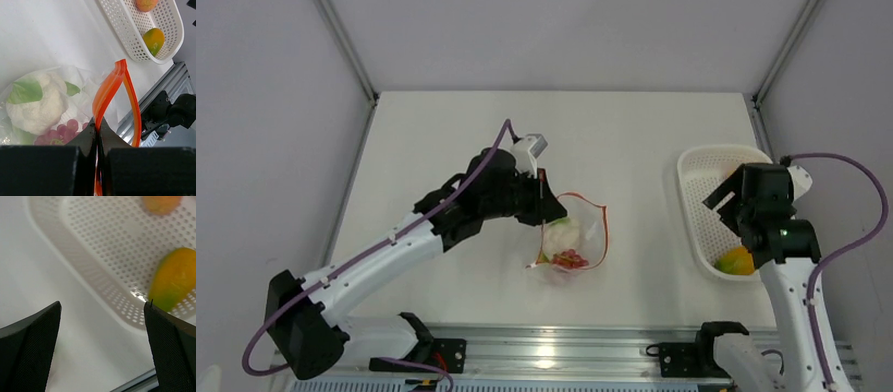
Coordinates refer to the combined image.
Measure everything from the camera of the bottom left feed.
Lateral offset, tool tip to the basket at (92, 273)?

Maybe 1.7 cm left.

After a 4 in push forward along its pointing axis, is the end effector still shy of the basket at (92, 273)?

Yep.

